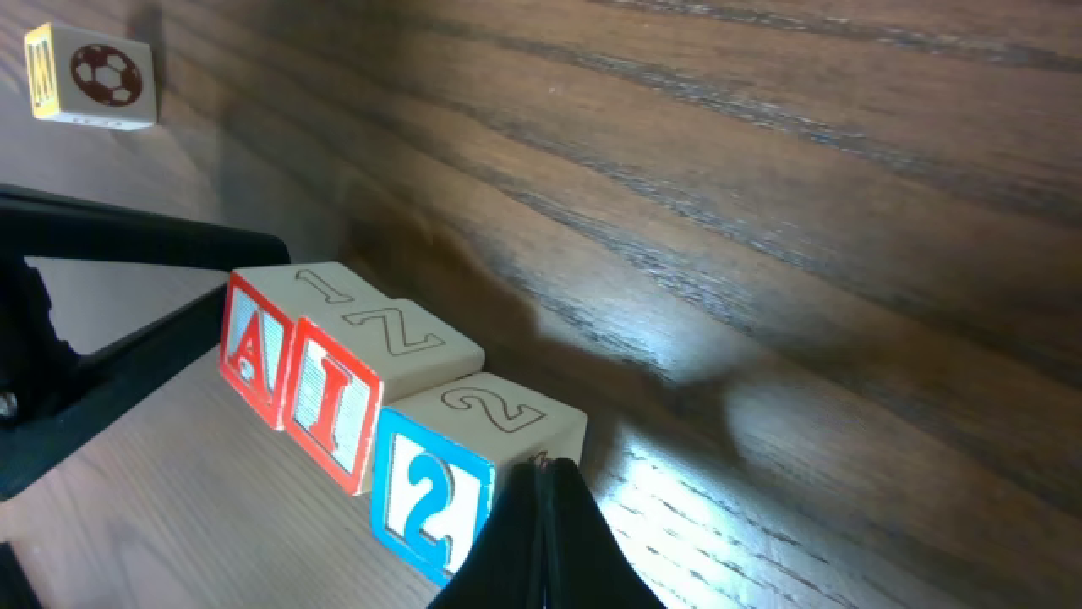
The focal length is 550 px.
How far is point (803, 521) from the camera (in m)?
0.090
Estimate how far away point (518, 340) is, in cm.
12.1
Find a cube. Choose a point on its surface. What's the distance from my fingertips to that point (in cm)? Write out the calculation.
Where the fingertips would meet: at (534, 503), depth ≈ 9.5 cm
Cube: at (475, 425), depth ≈ 9.8 cm
Forward = object depth - fingertip depth = 9.8 - 9.5 = 0.3 cm
Right of the fingertips ≈ -1.1 cm
Down from the fingertips ≈ -1.3 cm
Straight-line distance = sqrt(forward^2 + right^2 + down^2) = sqrt(0.3^2 + (-1.1)^2 + (-1.3)^2) = 1.7 cm
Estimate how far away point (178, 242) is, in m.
0.132
